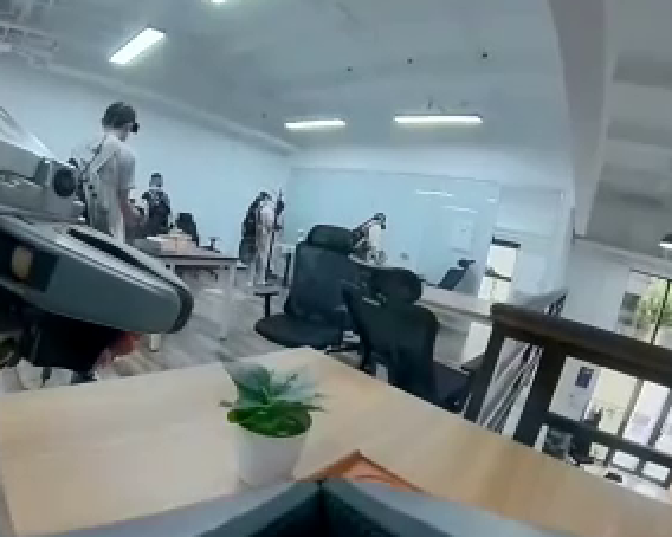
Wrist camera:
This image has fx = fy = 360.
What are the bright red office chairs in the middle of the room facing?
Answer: The office chairs in the middle of the room are black, not bright red.
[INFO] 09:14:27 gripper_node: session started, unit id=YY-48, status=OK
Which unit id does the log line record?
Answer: YY-48
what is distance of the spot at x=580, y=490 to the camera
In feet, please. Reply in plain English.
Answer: The spot at x=580, y=490 sits about 1.7 feet away.
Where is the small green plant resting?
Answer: The plant is in a pot on top of the light wooden desk.
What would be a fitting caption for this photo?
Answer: A wide-angle view across a wooden desk into a bright office where several people are standing.
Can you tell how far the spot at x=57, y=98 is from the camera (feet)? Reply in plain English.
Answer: Roughly 12.6 feet from the viewpoint.
